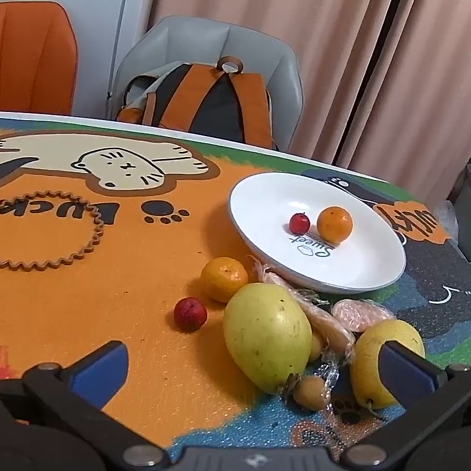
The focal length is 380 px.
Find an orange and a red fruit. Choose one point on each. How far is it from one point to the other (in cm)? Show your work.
Orange: pixel (223, 275), depth ≈ 31.5 cm
Red fruit: pixel (188, 313), depth ≈ 29.0 cm
Offset across the image ≈ 3.7 cm
Depth offset = 31.5 − 29.0 = 2.5 cm
Straight-line distance = √(offset across the image² + depth offset²) = √(3.7² + 2.5²) = 4.5 cm
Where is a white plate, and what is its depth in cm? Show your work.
Position in the image: (367, 262)
Edge pixels: (229, 199), (402, 272)
Apparent span = √((402 − 229)² + (272 − 199)²) = 188 px
Real span ≈ 20.0 cm
Depth = focal length × real span / apparent span = 380 × 20.0 / 188 = 40.4 cm
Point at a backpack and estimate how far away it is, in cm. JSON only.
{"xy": [195, 98], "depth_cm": 79.8}
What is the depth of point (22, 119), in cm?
50.6
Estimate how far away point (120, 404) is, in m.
0.233
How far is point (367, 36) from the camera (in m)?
1.424
